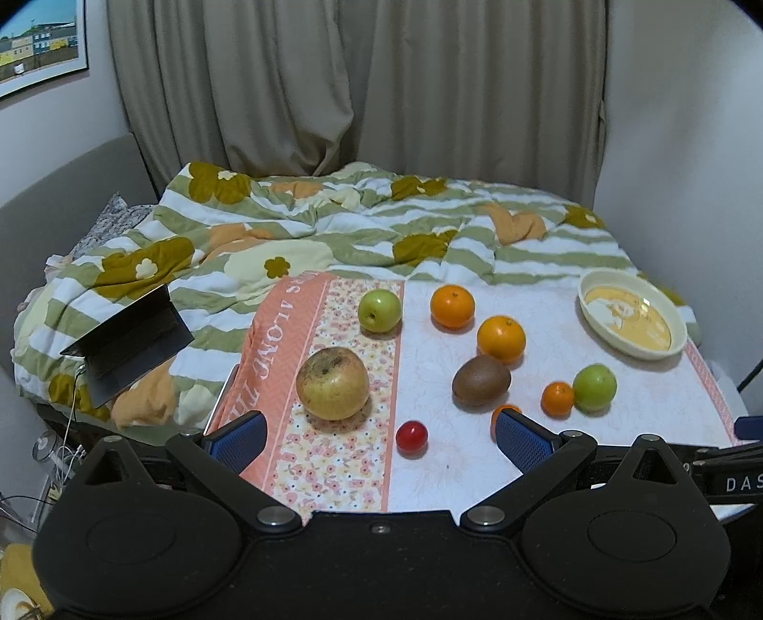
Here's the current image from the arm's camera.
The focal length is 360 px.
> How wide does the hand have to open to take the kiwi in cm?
6.2
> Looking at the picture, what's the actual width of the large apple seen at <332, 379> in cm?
6.8
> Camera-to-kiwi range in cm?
34.8
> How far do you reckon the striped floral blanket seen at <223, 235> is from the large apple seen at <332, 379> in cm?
82.1
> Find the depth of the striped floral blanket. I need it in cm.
94.7
